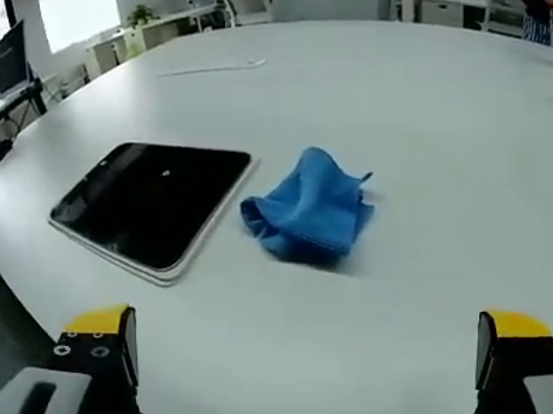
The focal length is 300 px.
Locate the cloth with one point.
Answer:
(311, 207)

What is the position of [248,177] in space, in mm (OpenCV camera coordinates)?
(-27, -28, 290)

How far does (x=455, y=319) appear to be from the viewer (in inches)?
6.13

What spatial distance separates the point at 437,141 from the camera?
293mm

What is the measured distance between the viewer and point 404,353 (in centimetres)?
15.0

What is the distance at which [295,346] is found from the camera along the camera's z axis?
167mm

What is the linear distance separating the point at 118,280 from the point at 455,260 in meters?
0.263

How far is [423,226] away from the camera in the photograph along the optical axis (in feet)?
0.702

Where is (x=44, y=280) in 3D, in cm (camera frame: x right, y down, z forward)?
(-22.9, 7.9, 22.4)

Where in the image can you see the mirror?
(155, 204)

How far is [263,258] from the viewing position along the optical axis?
0.716ft

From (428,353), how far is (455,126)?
0.279 m

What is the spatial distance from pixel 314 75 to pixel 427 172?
31.2 centimetres

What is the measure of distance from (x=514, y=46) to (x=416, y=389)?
100.5 cm

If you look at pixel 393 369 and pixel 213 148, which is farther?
pixel 213 148

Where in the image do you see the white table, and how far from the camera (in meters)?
[460,261], 0.185 meters

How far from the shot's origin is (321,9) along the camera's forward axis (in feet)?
3.232

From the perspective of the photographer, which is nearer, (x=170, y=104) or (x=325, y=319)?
(x=325, y=319)

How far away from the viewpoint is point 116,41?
3.775 m
